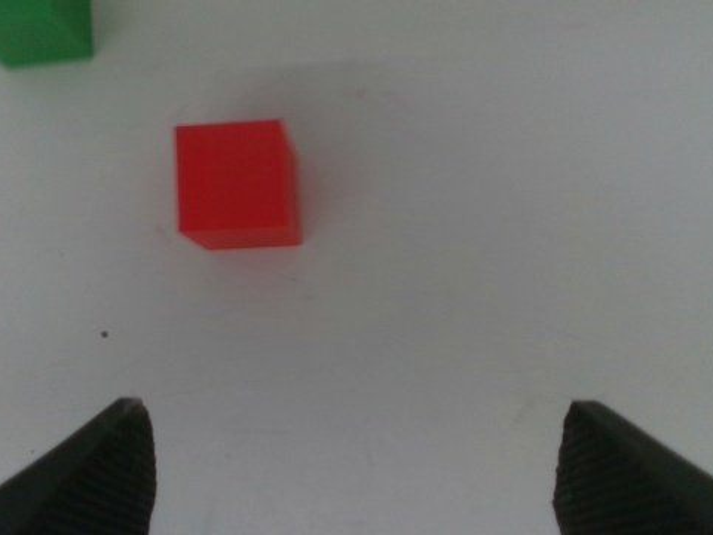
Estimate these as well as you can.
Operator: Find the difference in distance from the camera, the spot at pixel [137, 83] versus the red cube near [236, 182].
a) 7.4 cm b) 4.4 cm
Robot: a
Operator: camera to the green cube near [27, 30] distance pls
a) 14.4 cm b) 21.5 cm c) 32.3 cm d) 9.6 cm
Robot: c
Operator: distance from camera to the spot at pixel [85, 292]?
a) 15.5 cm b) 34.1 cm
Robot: b
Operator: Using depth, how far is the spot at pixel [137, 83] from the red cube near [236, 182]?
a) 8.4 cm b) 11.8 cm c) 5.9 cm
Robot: b
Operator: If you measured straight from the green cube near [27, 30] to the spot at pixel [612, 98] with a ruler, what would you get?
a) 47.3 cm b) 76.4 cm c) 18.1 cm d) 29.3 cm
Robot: d
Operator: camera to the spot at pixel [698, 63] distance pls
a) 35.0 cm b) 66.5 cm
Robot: a
